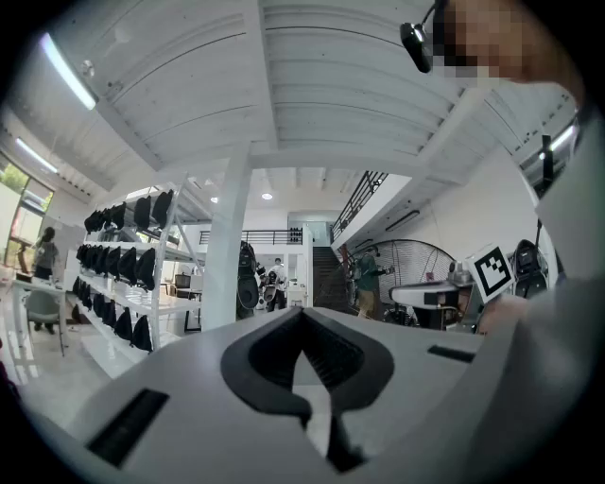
Please report the distance between the lens and the surface at x=385, y=191.
8.0 feet
Distance of the surface at x=196, y=258 relative to the surface at x=239, y=286?
4.0 feet
Identify whichever of the surface at x=196, y=258 and the surface at x=239, y=286 lies farther from the camera.
the surface at x=239, y=286
Distance of the surface at x=250, y=209 from the lens?
23.9 feet
The surface at x=322, y=155 — depth?
4.8 feet
How much is the distance from the surface at x=373, y=162 to the surface at x=250, y=209?
22.5 feet
What's the depth of the surface at x=373, y=162 in this frame?
5.0 feet
